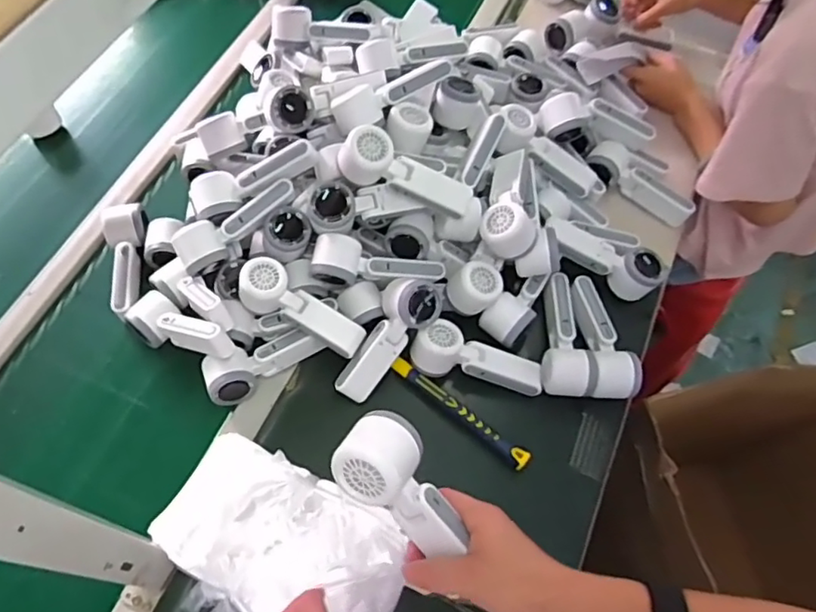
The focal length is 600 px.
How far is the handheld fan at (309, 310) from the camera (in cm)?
73.7
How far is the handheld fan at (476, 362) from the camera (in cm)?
74.2
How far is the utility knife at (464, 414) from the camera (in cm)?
73.5
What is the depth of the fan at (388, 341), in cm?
73.3
